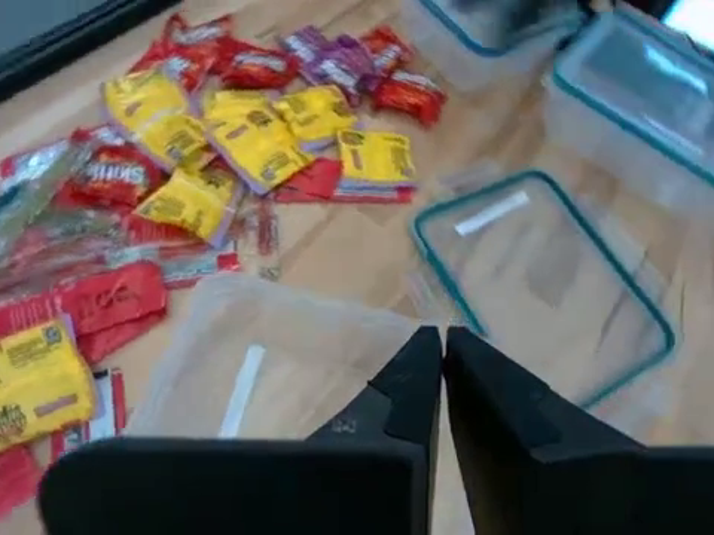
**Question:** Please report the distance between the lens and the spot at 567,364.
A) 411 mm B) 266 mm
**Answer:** A

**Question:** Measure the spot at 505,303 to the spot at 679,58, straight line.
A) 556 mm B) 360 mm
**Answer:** B

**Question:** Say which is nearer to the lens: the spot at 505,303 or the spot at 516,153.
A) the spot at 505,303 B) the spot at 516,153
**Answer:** A

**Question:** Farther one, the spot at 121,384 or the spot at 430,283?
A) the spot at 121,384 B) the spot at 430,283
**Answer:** B

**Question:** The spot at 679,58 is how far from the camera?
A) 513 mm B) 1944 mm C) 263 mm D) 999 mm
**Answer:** A

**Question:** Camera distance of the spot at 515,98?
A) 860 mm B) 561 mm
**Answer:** B

